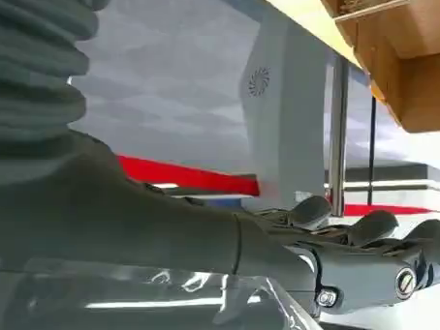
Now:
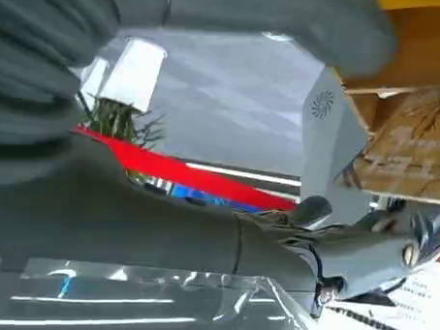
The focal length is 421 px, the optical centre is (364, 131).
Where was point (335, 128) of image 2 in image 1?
[278, 102]
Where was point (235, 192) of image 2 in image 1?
[193, 178]
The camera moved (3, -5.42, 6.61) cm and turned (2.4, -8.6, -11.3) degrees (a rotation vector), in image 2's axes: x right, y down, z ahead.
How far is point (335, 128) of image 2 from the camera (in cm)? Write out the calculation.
In image 1: (278, 102)
Lens distortion: small
Corrected for the turn = (278, 102) rotated by (-2.4, 8.6, 11.3) degrees = (348, 110)
Parallax in y = 110 − 128 = -18 px
Pixels from centre = 110 − 131 = -21 px
Depth = (focal length × move down − pixels from centre × move ahead) ÷ parallax = (421 × (-5.42) − (-21) × 6.61) ÷ (-18) = (-2281.82 − (-138.81)) ÷ (-18) = -2143.01 ÷ (-18) = 119.1 cm
